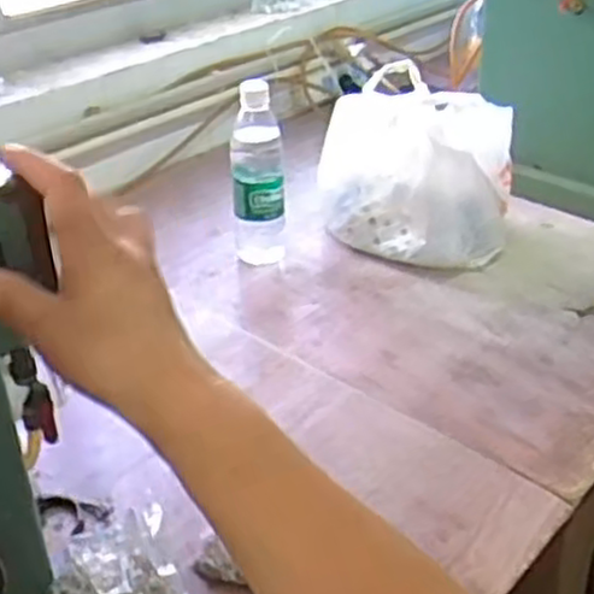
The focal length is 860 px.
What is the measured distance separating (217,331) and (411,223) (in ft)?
0.929

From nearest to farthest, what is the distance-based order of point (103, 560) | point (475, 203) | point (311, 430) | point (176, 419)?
point (176, 419), point (103, 560), point (311, 430), point (475, 203)

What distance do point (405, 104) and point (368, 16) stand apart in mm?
640

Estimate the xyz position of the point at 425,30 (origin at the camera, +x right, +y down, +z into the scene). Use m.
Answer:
(0.246, -0.508, 1.599)

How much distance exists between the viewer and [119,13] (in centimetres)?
133.6

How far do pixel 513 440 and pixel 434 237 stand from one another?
1.025 ft

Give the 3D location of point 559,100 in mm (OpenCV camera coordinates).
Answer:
(354, -265, 1129)

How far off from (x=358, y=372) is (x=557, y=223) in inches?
16.20

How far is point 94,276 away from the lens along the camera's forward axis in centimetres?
37.6

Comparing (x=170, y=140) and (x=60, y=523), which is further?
(x=170, y=140)

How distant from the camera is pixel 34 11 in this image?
4.061ft

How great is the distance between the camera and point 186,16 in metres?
1.411

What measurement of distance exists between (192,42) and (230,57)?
0.214 feet

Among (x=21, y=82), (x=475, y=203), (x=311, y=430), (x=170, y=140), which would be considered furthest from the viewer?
(x=170, y=140)

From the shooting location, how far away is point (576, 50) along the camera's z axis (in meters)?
1.076

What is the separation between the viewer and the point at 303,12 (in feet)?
4.884

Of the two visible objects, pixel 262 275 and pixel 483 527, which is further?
pixel 262 275

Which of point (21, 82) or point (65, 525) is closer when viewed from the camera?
point (65, 525)

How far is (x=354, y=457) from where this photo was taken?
82.6 centimetres

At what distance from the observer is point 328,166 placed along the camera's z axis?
1.106 m

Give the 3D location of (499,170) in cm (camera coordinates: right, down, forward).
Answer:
(26.3, -16.4, 109.7)

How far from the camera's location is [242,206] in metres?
1.066

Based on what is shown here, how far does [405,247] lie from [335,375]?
0.780ft
